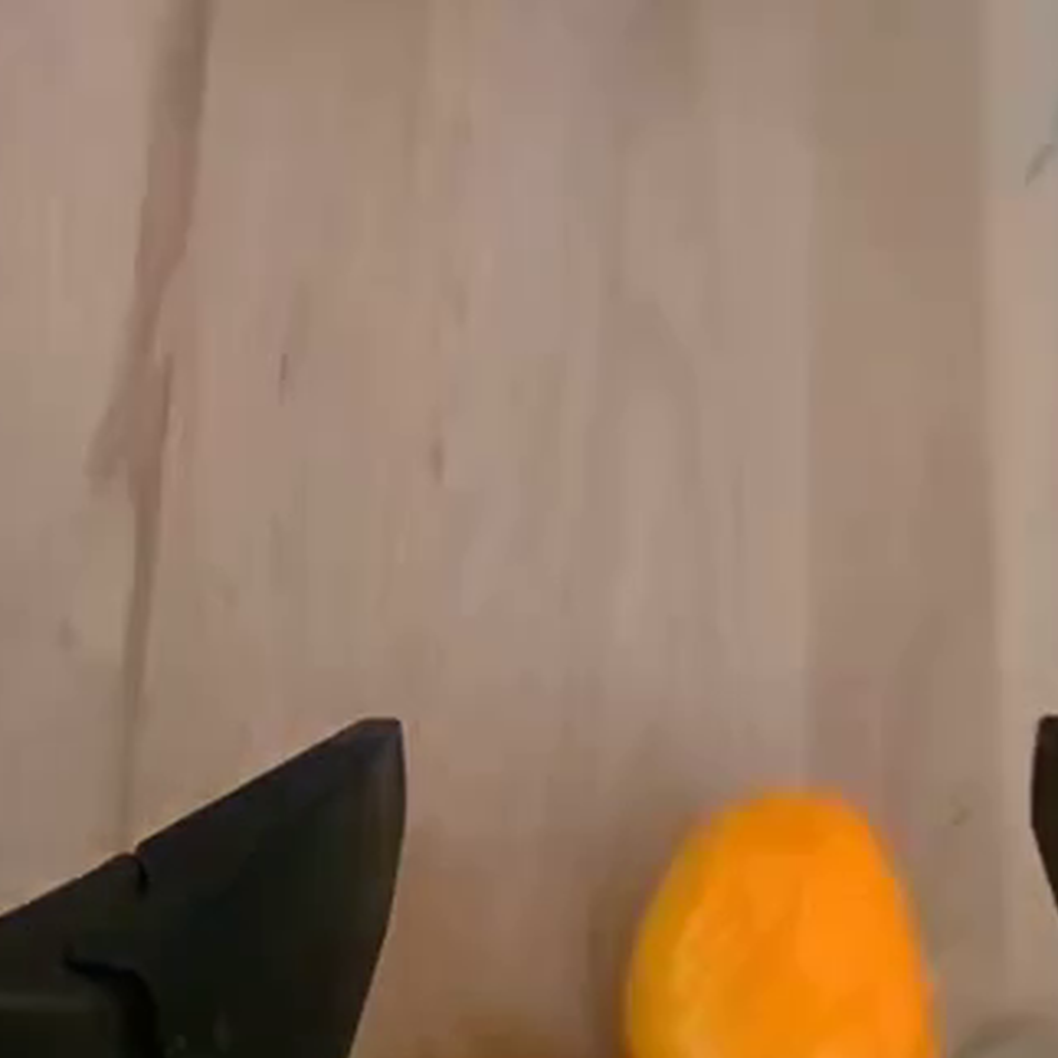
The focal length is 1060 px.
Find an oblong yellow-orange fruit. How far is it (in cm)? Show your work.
Location: (787, 967)
Edge pixels: (627, 977), (928, 977)
Span in the image = 928 − 627 = 301 px
Actual span ≈ 5.4 cm
Distance = focal length × actual span ÷ span in the image = 1060 × 5.4 ÷ 301 = 19.0 cm
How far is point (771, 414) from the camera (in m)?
0.24
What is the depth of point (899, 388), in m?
0.25
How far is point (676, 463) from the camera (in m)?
0.24
